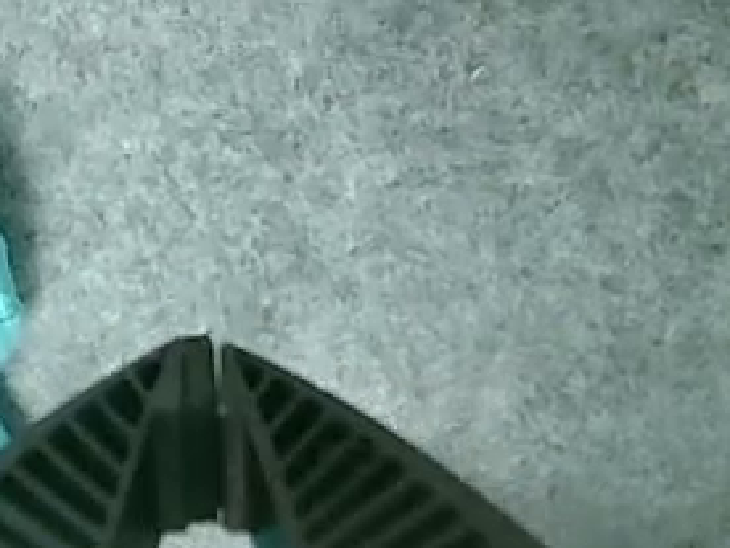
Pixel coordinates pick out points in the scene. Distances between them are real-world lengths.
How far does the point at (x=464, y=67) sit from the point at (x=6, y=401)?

My estimate is 120 millimetres.

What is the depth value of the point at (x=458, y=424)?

It's 258 millimetres away.

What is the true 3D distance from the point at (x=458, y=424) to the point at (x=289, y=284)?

That's roughly 46 millimetres.

